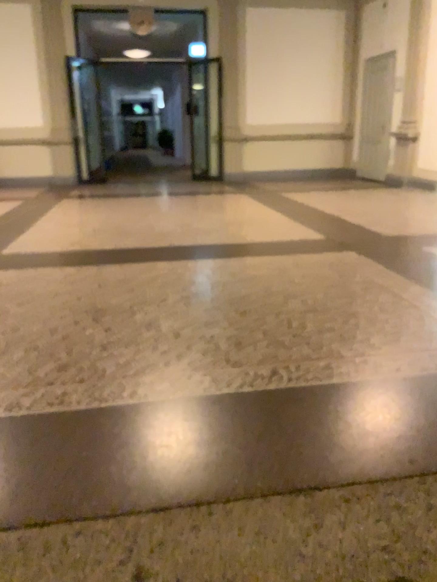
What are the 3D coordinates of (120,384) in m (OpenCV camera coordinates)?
(-0.37, 0.38, 1.87)

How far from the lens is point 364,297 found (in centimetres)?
274

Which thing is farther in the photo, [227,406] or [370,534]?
[227,406]

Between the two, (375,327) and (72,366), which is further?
(375,327)

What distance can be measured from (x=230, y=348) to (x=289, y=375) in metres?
0.34

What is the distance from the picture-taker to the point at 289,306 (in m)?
2.62

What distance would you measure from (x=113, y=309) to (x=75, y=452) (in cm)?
125

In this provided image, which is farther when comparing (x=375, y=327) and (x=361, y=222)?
(x=361, y=222)

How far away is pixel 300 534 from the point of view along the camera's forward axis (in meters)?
1.15

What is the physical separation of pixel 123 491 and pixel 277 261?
2.43m

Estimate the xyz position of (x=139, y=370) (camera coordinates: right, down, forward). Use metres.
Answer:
(-0.31, 0.34, 1.98)

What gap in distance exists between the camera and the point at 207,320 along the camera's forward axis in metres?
2.47

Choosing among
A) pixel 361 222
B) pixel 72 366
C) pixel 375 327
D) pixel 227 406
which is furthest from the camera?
pixel 361 222

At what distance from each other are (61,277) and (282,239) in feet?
6.15

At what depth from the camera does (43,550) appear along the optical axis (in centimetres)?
112

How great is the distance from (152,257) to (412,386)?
2317 millimetres

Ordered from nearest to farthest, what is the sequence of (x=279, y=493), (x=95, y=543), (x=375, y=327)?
(x=95, y=543) < (x=279, y=493) < (x=375, y=327)

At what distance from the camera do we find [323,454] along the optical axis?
1.43 metres

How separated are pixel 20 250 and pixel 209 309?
215 cm

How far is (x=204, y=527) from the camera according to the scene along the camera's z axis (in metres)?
1.18

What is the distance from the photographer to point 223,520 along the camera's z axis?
120 cm

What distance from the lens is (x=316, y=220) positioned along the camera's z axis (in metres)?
4.90

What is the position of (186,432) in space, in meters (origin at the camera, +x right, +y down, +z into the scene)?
(-0.10, 0.46, 1.55)
